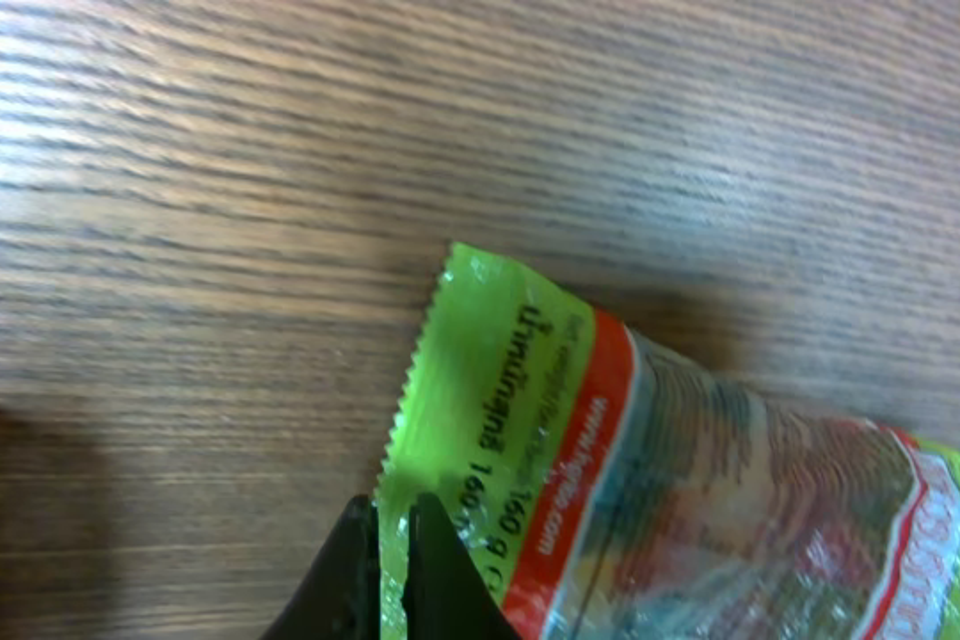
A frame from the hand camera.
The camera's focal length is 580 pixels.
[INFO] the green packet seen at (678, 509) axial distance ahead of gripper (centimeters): 1.1
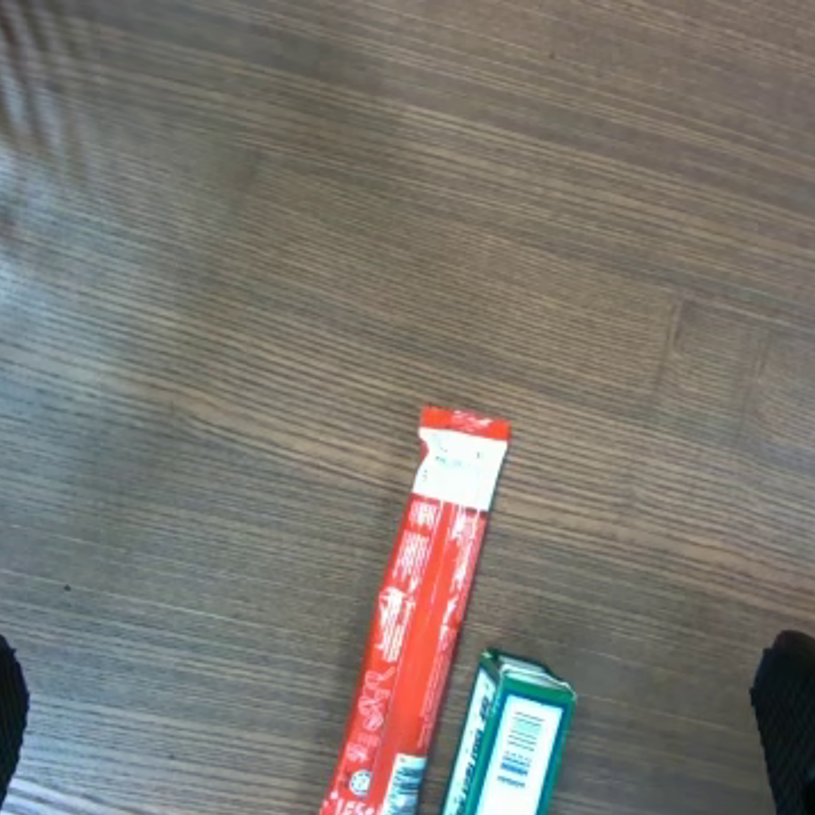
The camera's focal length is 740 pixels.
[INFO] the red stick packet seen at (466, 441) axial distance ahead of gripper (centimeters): 15.2
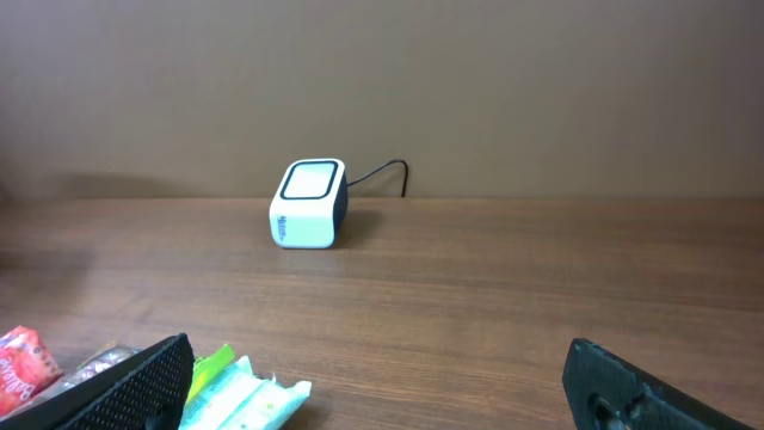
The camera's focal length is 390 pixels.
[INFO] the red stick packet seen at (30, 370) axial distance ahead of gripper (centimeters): 16.7
